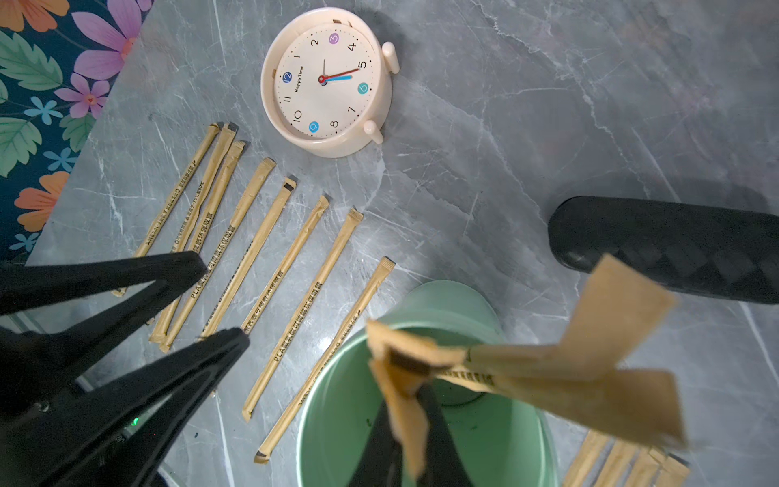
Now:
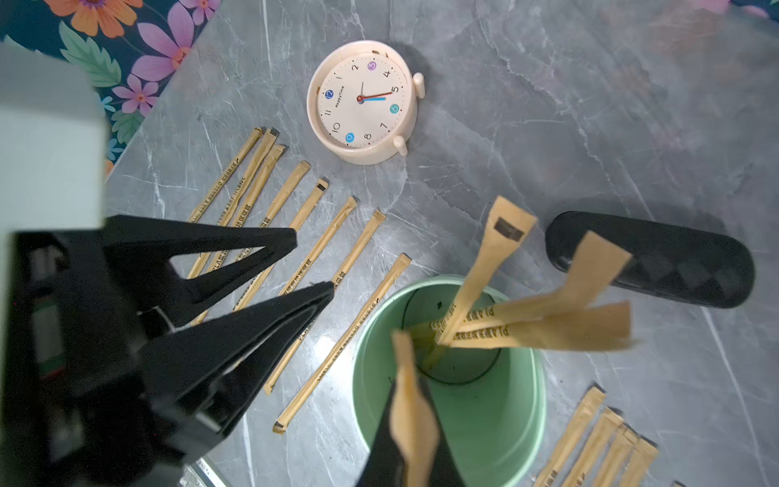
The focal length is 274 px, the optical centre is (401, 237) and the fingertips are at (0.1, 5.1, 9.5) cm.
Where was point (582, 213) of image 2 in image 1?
[591, 198]
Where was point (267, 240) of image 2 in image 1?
[155, 272]
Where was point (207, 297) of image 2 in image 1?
[76, 358]
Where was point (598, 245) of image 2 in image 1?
[622, 278]
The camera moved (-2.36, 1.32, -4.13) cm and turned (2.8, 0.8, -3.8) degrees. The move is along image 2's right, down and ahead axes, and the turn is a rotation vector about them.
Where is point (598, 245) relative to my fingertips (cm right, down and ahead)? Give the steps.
In image 1: (622, 278)
Lens distortion: small
With the camera's turn undone = (622, 278) rotated by (-2.8, -0.8, 3.8) degrees = (614, 306)
Parallax in y = 306 − 245 = 61 px
Pixels from centre = 306 − 237 = 69 px
Depth = (focal length × move down − pixels from centre × move ahead) / parallax = (274 × 1.32 − 69 × (-4.13)) / 61 = (361.68 − (-284.97)) / 61 = 646.65 / 61 = 10.6 cm
Right of the camera = (x − centre x) × depth / focal length = (598 − 401) × 10.6 / 274 = 7.6 cm
Down from the camera = (y − centre y) × depth / focal length = (245 − 237) × 10.6 / 274 = 0.3 cm
Offset = (right, down, depth) − fingertips = (7.6, 0.3, 10.6) − (0.1, 5.1, 9.5) = (7.5, -4.8, 1.1) cm
Between the fingers? no
